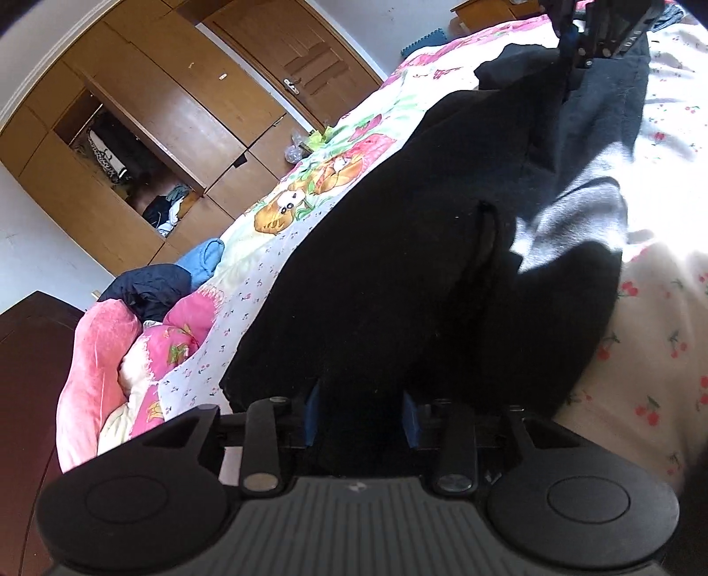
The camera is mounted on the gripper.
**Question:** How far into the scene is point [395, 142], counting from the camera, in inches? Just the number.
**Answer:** 22.7

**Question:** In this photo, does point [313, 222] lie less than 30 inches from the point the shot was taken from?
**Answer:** yep

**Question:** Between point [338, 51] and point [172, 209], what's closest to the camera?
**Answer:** point [172, 209]

